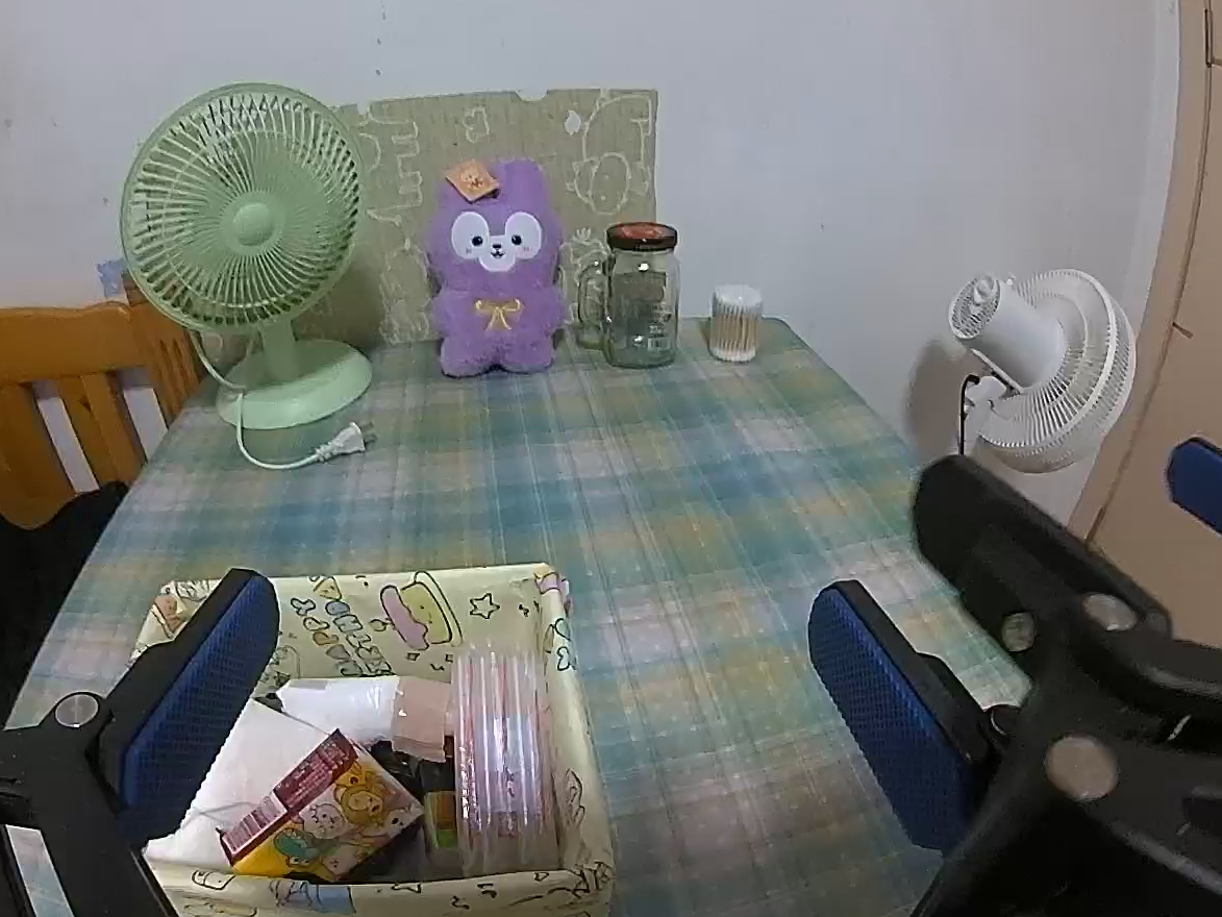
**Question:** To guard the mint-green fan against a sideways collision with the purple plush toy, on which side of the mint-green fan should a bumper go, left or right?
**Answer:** right

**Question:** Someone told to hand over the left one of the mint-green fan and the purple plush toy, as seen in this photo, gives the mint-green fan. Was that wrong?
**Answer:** no

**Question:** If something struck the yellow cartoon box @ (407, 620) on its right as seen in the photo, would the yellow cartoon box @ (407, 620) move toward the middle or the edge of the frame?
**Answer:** the edge

